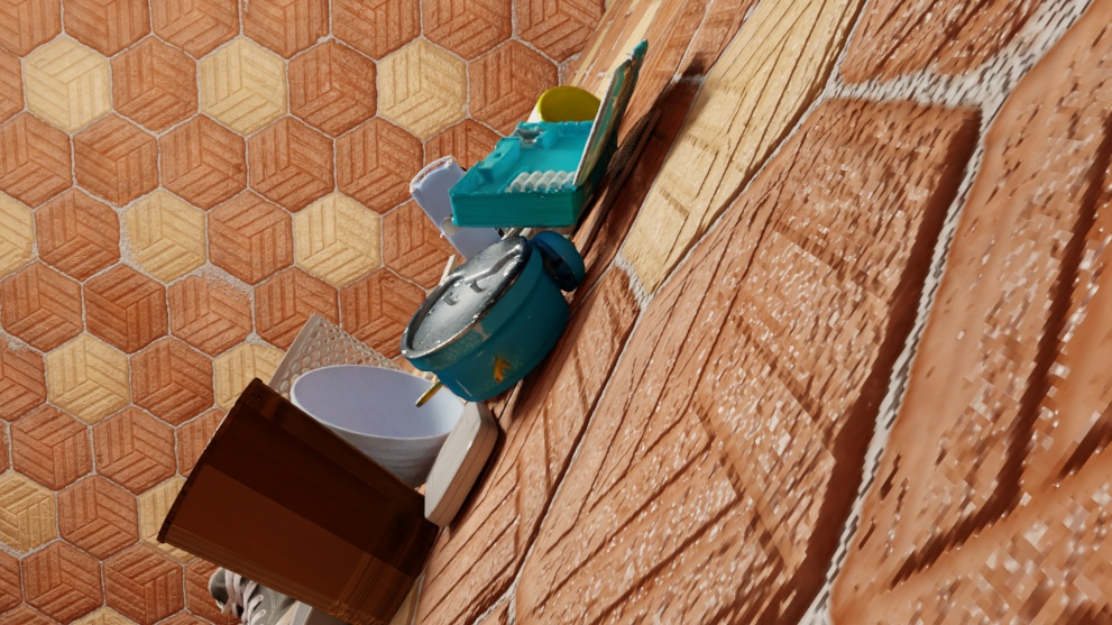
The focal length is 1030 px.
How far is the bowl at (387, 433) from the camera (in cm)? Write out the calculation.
Edge pixels: (298, 377), (438, 454)
Real size across the line of sight ≈ 13.5 cm
Size in the image = √((438 - 298)² + (454 - 377)²) = 160 px
Distance from the camera = focal length · real size / size in the image = 1030 · 13.5 / 160 = 86.9 cm
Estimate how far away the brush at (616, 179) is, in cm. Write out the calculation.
Edge pixels: (652, 108), (576, 246)
Real size across the line of sight ≈ 12.2 cm
Size in the image = √((652 - 576)² + (246 - 108)²) = 158 px
Distance from the camera = focal length · real size / size in the image = 1030 · 12.2 / 158 = 79.5 cm
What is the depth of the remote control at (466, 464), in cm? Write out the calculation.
Edge pixels: (489, 408), (427, 519)
Real size across the line of sight ≈ 9.1 cm
Size in the image = √((489 - 427)² + (519 - 408)²) = 127 px
Distance from the camera = focal length · real size / size in the image = 1030 · 9.1 / 127 = 73.8 cm
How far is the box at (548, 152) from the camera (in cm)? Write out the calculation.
Edge pixels: (452, 215), (648, 45)
Real size across the line of sight ≈ 20.2 cm
Size in the image = √((648 - 452)² + (215 - 45)²) = 259 px
Distance from the camera = focal length · real size / size in the image = 1030 · 20.2 / 259 = 80.3 cm
